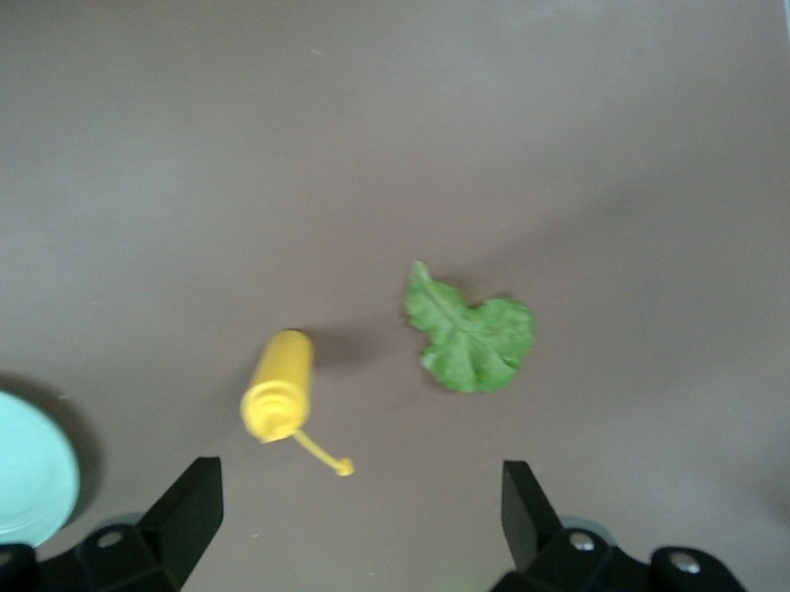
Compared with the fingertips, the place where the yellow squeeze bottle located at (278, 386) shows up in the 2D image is higher.
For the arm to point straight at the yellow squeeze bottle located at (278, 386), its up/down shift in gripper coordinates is 1.3 inches down.
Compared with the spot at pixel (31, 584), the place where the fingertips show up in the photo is higher.
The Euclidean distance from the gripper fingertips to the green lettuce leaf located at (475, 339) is 14.5 inches.
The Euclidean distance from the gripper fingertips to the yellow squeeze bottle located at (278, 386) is 8.6 inches.
